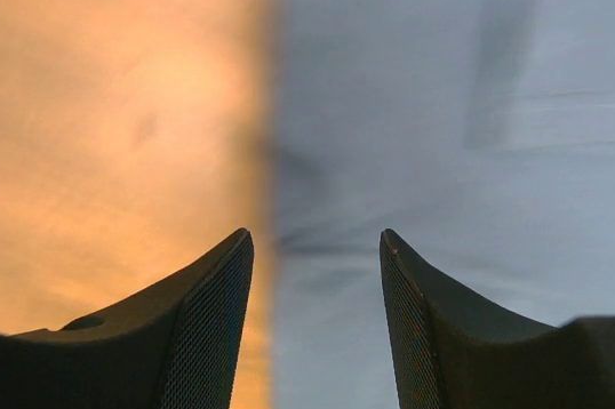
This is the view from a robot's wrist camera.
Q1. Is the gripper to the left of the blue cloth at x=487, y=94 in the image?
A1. yep

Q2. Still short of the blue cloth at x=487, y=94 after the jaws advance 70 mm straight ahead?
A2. nope

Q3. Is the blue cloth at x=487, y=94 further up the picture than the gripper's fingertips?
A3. yep

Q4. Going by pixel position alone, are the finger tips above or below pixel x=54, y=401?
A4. above

